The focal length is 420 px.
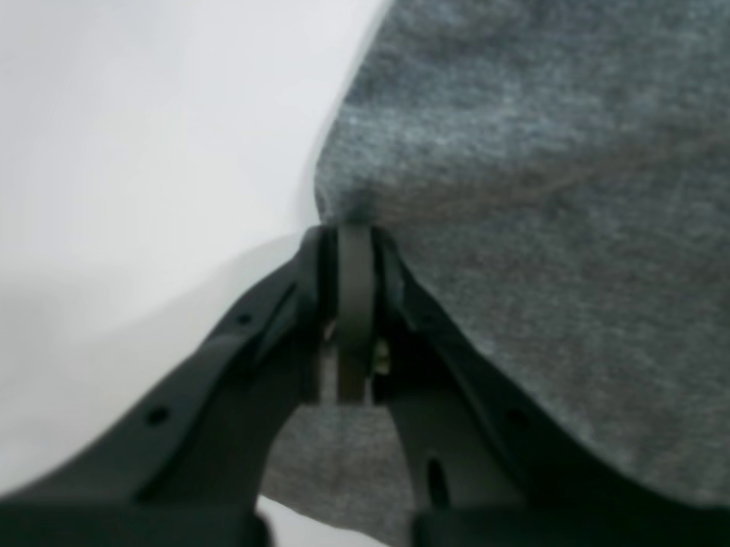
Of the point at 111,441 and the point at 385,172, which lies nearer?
the point at 111,441

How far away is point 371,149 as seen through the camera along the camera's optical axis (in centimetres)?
10.3

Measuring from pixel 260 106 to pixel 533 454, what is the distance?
109 mm

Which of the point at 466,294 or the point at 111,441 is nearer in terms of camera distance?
the point at 111,441

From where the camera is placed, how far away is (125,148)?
0.14 m

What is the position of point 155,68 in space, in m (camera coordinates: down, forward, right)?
(-0.061, 0.121, -0.062)

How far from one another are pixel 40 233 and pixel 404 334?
0.16m

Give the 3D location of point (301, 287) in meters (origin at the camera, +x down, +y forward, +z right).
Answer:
(0.003, 0.087, -0.013)

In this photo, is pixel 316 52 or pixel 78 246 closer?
pixel 316 52

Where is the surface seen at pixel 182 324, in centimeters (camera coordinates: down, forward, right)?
(2.0, 16.4, -7.3)

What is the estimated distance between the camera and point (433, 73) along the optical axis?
10.0 centimetres

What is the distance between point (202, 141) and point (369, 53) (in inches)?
2.34

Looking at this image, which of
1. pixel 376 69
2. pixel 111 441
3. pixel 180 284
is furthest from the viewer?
pixel 180 284

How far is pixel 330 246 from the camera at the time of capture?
9.6cm

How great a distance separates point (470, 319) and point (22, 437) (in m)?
0.25

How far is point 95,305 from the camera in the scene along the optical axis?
17.1 cm

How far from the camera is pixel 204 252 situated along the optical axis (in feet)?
0.48

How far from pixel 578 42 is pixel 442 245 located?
0.05m

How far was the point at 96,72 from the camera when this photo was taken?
0.12m

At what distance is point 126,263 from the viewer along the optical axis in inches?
6.19

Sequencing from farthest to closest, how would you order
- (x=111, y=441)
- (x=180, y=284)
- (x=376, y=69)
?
1. (x=180, y=284)
2. (x=376, y=69)
3. (x=111, y=441)

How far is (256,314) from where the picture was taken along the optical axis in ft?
0.28

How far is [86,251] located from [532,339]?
164mm
